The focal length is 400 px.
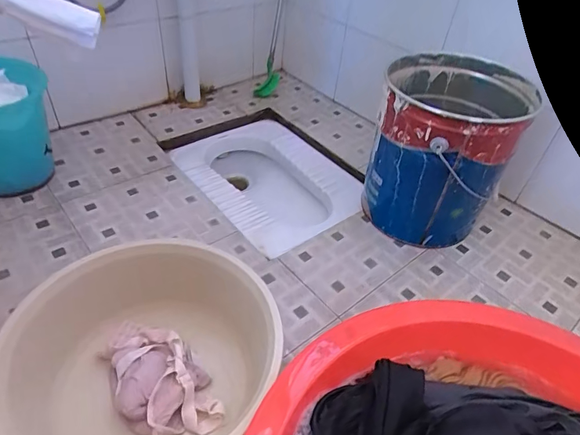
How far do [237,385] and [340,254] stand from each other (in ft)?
1.099

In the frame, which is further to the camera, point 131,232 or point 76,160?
point 76,160

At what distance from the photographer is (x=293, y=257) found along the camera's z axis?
0.850 metres

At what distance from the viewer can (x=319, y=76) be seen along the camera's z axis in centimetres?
136.2

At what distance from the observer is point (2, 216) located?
2.807 ft

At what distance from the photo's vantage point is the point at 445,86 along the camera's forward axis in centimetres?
90.4

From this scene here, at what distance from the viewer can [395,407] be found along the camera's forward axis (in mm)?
470

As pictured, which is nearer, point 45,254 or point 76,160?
point 45,254

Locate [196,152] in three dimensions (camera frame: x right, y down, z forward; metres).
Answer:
(-0.273, -0.190, 1.164)

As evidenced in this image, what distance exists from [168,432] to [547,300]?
73.9cm

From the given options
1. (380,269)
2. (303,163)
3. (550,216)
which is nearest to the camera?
(380,269)

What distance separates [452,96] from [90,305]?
85.9 centimetres

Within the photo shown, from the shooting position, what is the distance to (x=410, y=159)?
759 mm

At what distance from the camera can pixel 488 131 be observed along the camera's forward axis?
67.7 centimetres

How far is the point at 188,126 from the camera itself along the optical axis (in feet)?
3.973

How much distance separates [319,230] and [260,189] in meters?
0.241

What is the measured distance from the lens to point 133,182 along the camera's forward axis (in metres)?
0.998

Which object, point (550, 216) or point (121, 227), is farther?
point (550, 216)

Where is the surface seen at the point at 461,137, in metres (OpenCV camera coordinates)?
(0.295, -0.138, 0.689)

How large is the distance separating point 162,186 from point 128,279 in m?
0.347

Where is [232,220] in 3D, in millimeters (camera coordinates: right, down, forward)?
(-137, 8, 955)

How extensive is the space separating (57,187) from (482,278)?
39.12 inches

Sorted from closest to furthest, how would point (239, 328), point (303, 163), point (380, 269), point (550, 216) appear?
point (239, 328) → point (380, 269) → point (550, 216) → point (303, 163)
